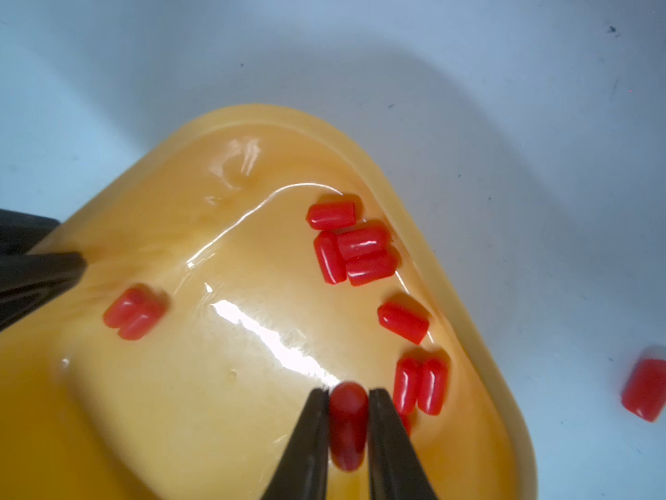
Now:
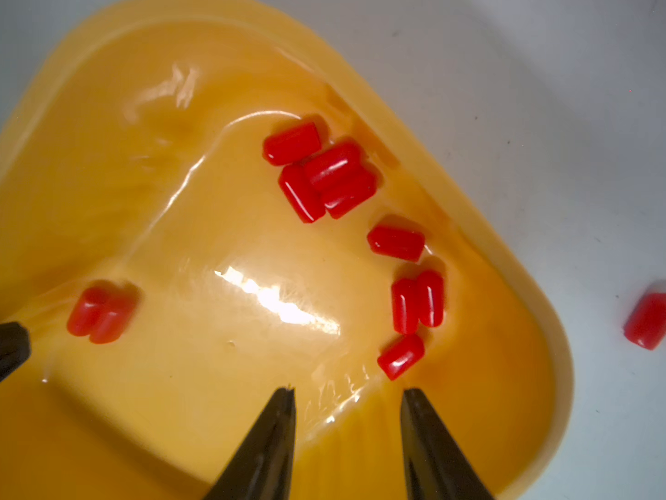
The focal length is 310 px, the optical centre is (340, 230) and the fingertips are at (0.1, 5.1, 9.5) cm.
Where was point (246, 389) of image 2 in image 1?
[234, 423]
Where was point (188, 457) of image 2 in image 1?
[163, 476]
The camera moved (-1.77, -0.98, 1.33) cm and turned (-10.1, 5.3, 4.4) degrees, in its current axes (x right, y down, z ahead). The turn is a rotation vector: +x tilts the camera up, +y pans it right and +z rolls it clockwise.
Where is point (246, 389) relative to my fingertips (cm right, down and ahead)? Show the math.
Match in image 1: (234, 423)
Lens distortion: small, but non-square pixels can throw off triangulation
Depth: about 16.4 cm
Right of the camera: about -5.0 cm
Down from the camera: about 7.9 cm
Offset = (right, down, depth) - fingertips = (-5.0, 7.9, 16.4) - (0.1, 5.1, 9.5) = (-5.1, 2.8, 6.9) cm
Between the fingers? no
